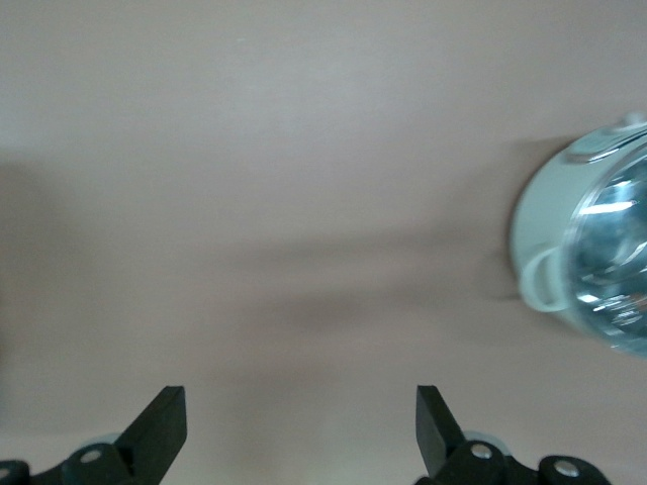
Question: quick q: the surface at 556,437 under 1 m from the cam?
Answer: Yes

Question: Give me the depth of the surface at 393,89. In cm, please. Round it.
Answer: About 48 cm

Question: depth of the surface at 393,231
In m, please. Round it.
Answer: About 0.52 m

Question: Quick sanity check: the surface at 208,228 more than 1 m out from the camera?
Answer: No

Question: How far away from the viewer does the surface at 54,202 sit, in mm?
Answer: About 507 mm

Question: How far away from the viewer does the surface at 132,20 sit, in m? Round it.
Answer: About 0.46 m

